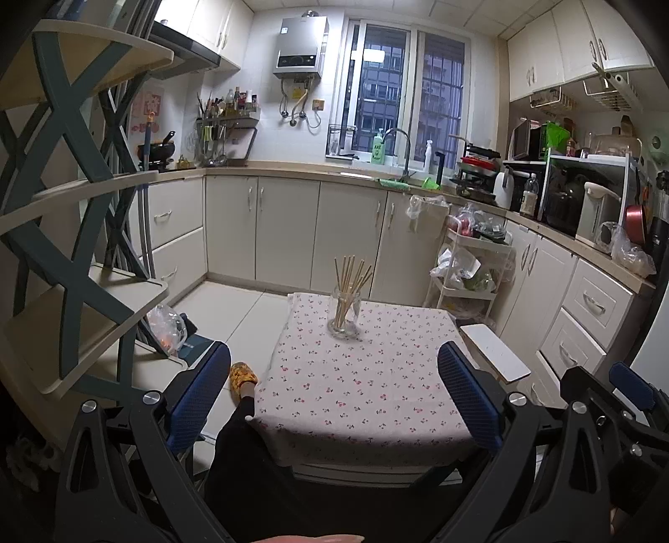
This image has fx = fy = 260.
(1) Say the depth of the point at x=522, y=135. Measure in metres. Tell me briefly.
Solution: It's about 1.26 meters away.
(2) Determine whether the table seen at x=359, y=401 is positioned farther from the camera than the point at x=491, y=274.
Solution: no
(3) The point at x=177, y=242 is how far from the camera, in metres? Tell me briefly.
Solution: That's 1.33 meters.
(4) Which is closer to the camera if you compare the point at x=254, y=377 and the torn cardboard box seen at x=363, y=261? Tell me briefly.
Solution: I can't see the torn cardboard box here.
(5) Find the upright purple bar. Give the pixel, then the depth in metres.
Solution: I can't tell, because I don't see any upright purple bar.
